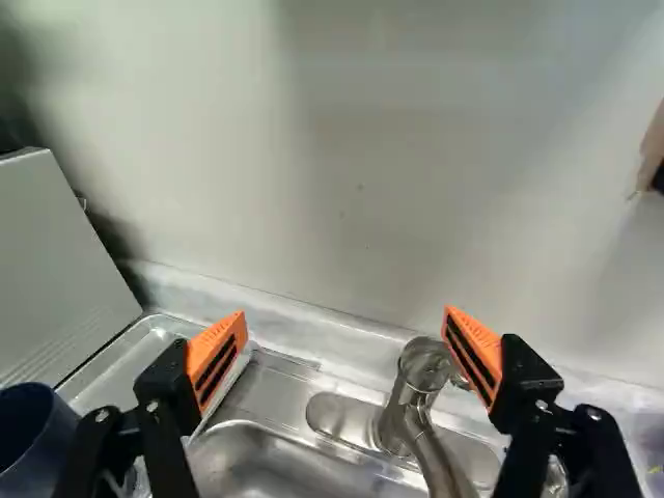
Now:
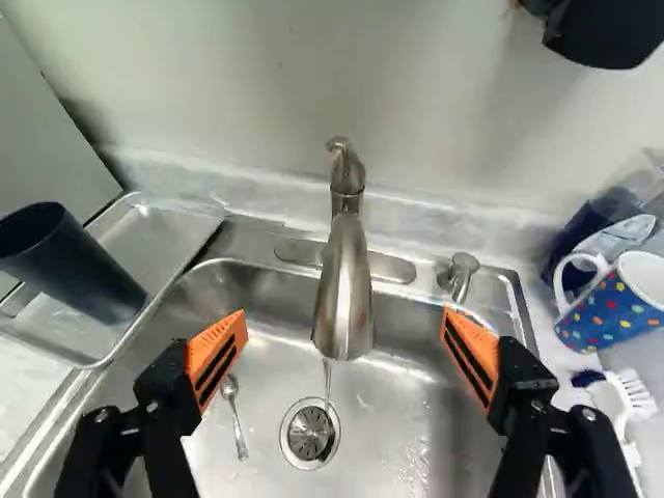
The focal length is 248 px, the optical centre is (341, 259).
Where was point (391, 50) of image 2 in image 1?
[479, 216]
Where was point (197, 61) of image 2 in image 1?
[250, 205]
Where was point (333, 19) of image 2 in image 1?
[412, 184]
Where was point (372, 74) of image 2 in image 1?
[451, 235]
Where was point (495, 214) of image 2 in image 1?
[601, 392]
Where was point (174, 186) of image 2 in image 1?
[199, 309]
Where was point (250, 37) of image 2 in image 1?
[313, 191]
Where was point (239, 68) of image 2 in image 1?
[294, 215]
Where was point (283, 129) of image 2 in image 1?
[334, 271]
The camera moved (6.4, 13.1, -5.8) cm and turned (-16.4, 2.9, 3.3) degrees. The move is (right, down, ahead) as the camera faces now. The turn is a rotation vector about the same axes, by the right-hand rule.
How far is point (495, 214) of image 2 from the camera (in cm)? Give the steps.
Same point in image 1: (601, 392)
Lens distortion: too large to triangulate
Depth ≈ 41.0 cm
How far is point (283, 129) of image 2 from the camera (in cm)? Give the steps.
Same point in image 1: (334, 271)
Lens distortion: small
With the camera's turn undone = (334, 271) rotated by (16.4, -2.9, -3.3) degrees = (320, 200)
Parallax in y = 200 − 129 = 71 px
Pixels from centre = 200 − 259 = -59 px
Depth = (focal length × move down − pixels from centre × move ahead) ÷ parallax = (248 × 13.1 − (-59) × (-5.8)) ÷ 71 = (3248.8 − 342.2) ÷ 71 = 2906.6 ÷ 71 = 40.9 cm
